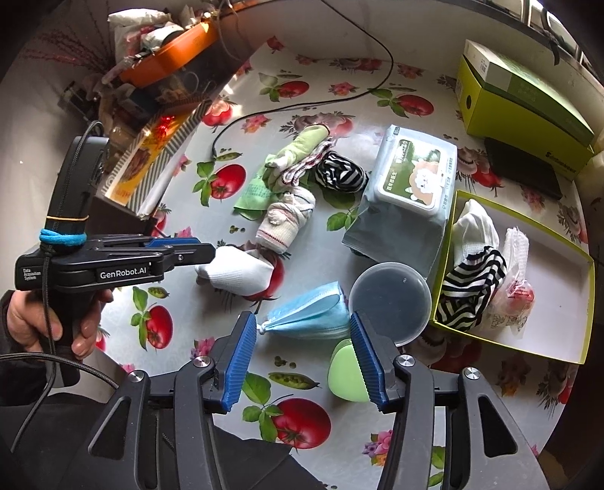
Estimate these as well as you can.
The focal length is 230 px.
Q1. Guess how far the striped sock at (468, 290) is from the lens.
A1. 17.3 centimetres.

Q2. Tell me the distance between the camera and the surface at (142, 321).
A2. 30.8 centimetres.

Q3. Find the depth of the green jar at (345, 373).
A3. 16.6 centimetres.

Q4. Tell me if the round plastic tub at (391, 302) is nearer to the camera than 10 centimetres. Return a boolean.
A4. False

Q5. From where this photo was taken, how far away is the blue face mask at (310, 311)?
A5. 22.1 centimetres.

Q6. Find the depth of the surface at (201, 105).
A6. 43.1 centimetres.

